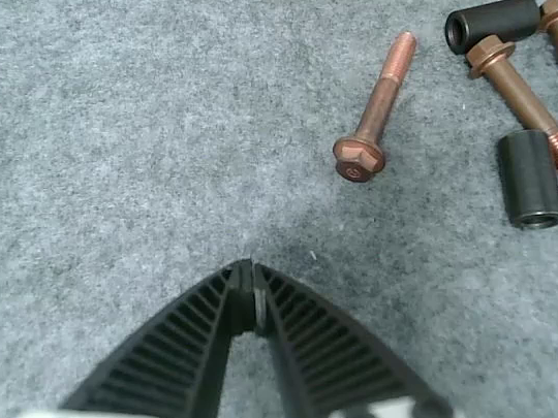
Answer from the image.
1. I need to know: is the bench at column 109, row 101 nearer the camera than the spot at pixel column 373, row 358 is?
no
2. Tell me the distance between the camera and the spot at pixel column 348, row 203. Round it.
It's roughly 15 centimeters from the lens.
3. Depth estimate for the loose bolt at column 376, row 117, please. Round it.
15 centimeters.
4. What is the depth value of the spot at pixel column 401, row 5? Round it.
The depth is 16 centimeters.
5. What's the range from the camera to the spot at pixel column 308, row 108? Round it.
15 centimeters or so.
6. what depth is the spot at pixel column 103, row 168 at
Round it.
It's about 14 centimeters away.
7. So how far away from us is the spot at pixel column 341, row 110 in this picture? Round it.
About 15 centimeters.
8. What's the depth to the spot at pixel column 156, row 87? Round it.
14 centimeters, roughly.
